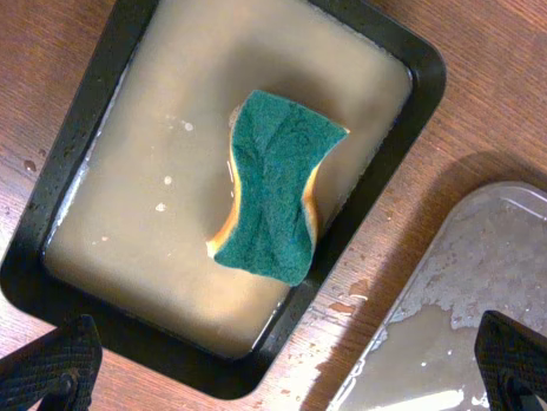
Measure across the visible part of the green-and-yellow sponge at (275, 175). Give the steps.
True span ≈ 11.5 cm
Edge pixels: (248, 272), (296, 102)
Apparent span = √((296 − 248)² + (272 − 102)²) = 177 px
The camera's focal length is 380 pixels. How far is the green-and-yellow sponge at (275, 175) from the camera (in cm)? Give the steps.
Depth = focal length × true span / apparent span = 380 × 11.5 / 177 = 24.7 cm
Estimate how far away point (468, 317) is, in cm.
30.7
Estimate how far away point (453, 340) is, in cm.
31.2
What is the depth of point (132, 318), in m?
0.292
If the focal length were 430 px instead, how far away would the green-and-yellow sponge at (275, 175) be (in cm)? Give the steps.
Depth = focal length × true span / apparent span = 430 × 11.5 / 177 = 27.9 cm
